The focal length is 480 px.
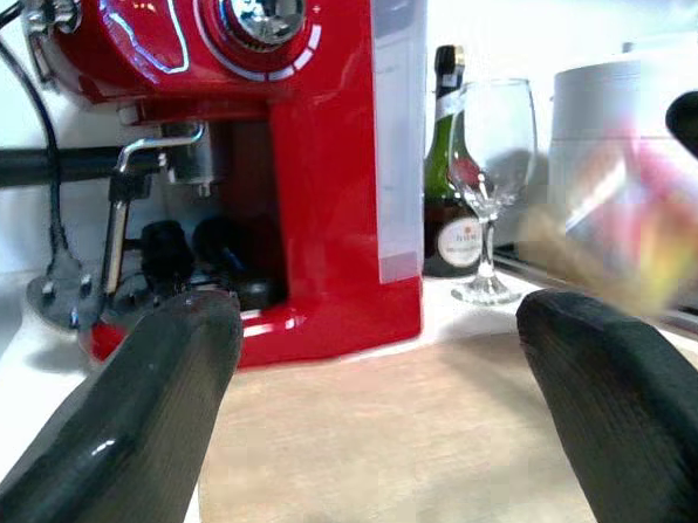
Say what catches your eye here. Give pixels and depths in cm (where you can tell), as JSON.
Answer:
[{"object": "wine glass", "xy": [491, 188]}, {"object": "bottle", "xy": [445, 179], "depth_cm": 47.6}]

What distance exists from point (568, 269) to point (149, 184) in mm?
400

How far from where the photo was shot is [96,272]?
294 mm

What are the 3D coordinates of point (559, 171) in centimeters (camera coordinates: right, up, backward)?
(21.9, 9.4, -49.7)

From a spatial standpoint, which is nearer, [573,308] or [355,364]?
[573,308]

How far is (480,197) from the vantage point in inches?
16.97

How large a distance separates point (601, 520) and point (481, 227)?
383 mm

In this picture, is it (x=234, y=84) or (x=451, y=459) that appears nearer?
(x=451, y=459)

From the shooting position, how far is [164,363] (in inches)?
2.58

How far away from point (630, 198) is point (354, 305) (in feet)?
0.959

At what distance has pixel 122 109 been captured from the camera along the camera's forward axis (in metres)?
0.302

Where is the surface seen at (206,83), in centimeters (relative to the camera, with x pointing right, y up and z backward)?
(-7.9, 9.9, -26.0)

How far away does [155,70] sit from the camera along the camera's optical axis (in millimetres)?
248

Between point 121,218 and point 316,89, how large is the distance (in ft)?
0.458

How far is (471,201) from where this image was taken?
426mm

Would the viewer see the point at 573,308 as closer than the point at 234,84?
Yes

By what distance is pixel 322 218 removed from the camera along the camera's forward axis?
0.308 m

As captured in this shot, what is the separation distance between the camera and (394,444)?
0.781ft
